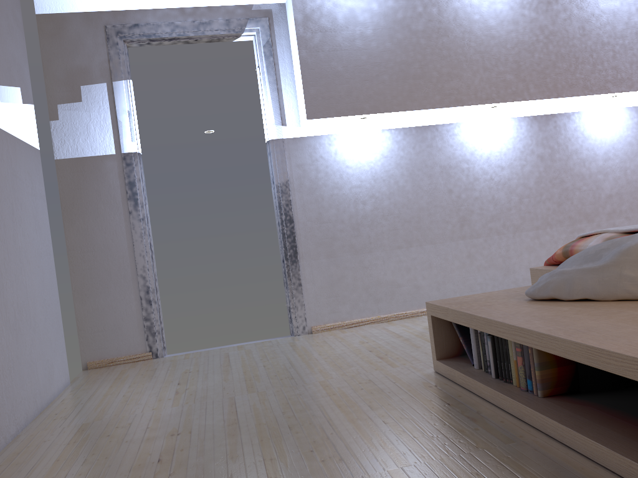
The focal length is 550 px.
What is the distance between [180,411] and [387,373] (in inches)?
35.5

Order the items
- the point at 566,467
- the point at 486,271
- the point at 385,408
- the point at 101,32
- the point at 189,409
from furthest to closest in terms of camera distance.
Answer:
the point at 486,271, the point at 101,32, the point at 189,409, the point at 385,408, the point at 566,467

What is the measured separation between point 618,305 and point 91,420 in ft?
6.81

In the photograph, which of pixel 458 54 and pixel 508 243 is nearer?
pixel 458 54

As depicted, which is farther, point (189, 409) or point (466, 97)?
point (466, 97)

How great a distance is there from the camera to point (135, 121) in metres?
3.51

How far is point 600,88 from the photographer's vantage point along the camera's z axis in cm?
385

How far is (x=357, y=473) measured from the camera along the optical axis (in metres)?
1.50

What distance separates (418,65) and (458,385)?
2239mm

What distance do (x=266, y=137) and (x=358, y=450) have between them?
2.45 m

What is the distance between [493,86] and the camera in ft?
12.1

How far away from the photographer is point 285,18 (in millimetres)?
3669

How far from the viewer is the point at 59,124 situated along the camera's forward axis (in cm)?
340

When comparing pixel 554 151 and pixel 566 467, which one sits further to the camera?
pixel 554 151

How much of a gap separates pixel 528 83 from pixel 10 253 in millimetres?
3271

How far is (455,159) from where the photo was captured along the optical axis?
3880 millimetres

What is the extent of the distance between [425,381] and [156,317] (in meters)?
1.90

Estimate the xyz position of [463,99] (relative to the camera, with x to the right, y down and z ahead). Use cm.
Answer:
(96, -92, 366)

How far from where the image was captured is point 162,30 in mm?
3513

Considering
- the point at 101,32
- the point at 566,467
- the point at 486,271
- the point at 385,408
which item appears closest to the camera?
the point at 566,467

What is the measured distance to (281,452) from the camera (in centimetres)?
171

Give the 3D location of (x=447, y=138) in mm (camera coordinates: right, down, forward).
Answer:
(902, -705, 3873)

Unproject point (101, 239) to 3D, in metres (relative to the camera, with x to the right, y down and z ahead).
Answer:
(-1.35, 0.01, 3.43)
